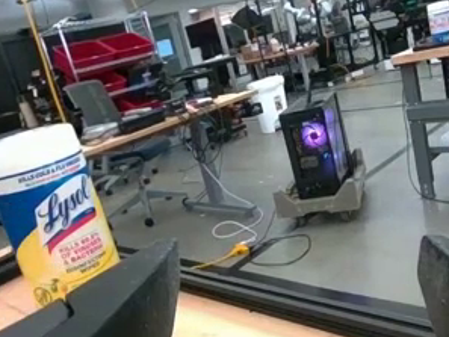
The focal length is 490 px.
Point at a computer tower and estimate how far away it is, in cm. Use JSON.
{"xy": [313, 130], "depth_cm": 250.9}
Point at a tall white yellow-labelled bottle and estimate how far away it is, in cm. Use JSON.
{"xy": [34, 166], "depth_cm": 50.3}
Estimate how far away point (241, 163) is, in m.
4.10
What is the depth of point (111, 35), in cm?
481.7
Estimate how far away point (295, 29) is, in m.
4.78
